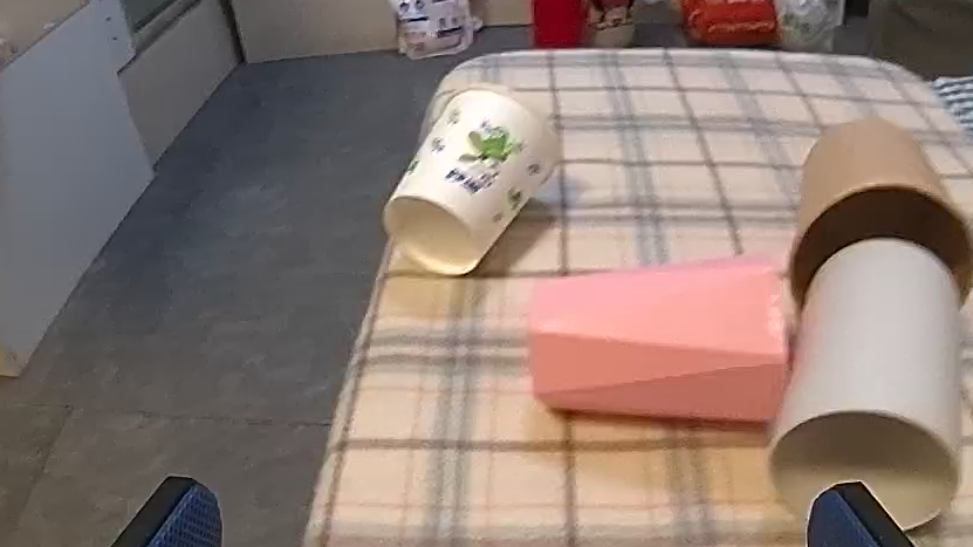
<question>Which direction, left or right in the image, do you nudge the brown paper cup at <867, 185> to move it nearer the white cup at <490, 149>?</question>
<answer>left</answer>
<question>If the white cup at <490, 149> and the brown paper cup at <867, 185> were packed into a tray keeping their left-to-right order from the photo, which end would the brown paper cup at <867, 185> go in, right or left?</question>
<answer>right</answer>
